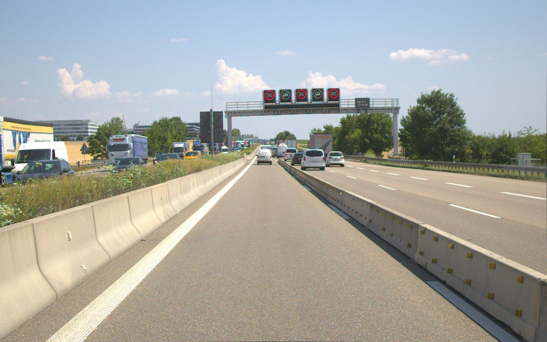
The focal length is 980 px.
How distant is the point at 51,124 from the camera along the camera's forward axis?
63.9 meters

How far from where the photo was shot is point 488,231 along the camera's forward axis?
19144 millimetres

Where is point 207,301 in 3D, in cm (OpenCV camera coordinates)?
(-67, 139, 1017)

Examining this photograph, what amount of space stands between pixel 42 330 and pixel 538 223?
603 inches

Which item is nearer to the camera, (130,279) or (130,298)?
(130,298)

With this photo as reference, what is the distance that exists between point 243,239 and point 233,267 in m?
4.24

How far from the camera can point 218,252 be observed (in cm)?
1502

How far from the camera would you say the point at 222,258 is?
1412 cm

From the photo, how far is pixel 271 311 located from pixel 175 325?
43.5 inches

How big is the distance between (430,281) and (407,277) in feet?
1.45

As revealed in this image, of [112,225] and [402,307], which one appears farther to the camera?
[112,225]

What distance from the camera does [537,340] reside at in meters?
7.68

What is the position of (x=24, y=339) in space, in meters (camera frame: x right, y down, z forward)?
(-2.02, 1.39, 7.94)

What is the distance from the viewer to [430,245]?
513 inches

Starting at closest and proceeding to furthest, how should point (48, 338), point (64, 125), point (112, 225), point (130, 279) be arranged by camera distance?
point (48, 338) → point (130, 279) → point (112, 225) → point (64, 125)

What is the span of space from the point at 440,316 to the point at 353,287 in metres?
1.96

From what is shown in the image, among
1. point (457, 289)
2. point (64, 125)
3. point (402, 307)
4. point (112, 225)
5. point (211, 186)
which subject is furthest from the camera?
point (64, 125)

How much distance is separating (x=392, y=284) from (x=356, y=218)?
11.4 meters

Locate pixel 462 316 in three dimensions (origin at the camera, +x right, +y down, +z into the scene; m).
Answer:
(1.82, 1.41, 9.31)

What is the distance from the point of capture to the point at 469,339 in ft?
26.9

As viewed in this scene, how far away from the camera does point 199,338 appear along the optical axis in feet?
26.8

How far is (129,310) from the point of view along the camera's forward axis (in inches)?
376
